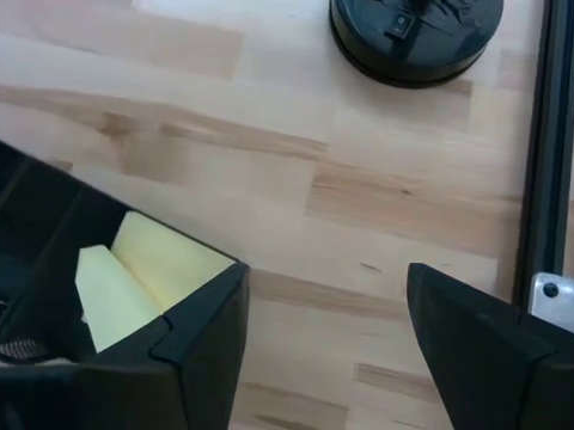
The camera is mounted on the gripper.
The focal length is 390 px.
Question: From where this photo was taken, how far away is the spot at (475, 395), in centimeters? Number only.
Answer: 7.4

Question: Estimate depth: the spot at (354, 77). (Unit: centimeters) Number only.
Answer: 29.8

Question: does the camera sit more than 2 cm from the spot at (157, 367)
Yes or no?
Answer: yes

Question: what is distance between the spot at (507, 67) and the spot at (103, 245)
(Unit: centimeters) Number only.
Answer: 32.0

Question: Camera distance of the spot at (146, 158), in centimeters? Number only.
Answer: 28.8

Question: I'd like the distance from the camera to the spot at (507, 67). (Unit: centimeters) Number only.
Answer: 29.6

